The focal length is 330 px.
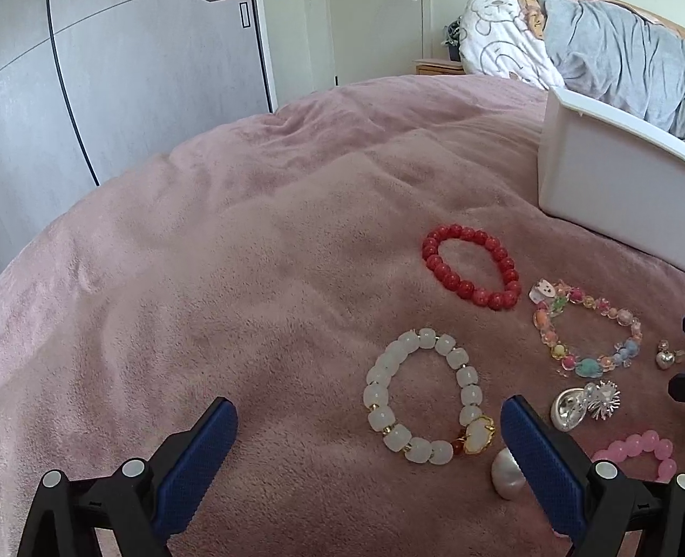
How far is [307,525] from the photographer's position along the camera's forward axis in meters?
0.09

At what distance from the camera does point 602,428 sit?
114 millimetres

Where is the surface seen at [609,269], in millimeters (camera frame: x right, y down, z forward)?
(193, -12, 185)

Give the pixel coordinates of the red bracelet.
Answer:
(472, 267)

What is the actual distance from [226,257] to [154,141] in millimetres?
1381

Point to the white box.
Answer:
[653, 200]

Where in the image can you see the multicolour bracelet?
(585, 331)

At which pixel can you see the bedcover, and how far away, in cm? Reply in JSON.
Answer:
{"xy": [199, 258], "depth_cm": 20.2}

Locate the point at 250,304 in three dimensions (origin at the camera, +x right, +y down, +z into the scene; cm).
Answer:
(-4.8, 1.3, 16.8)

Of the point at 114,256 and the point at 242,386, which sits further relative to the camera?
the point at 114,256

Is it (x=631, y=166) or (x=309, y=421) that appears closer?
(x=309, y=421)

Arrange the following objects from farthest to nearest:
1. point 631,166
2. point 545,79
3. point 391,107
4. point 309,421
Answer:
point 545,79 → point 391,107 → point 631,166 → point 309,421

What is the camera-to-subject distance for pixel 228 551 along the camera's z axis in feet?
0.26

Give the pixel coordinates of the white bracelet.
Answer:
[428, 398]

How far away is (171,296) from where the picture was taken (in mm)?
175

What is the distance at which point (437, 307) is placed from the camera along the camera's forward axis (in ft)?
0.56

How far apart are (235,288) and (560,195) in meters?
0.25

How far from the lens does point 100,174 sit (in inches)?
42.43

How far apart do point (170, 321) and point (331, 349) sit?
8.9cm

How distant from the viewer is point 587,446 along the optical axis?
11.1 cm

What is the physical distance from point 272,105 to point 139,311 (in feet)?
5.44

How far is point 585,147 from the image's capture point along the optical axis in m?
0.19
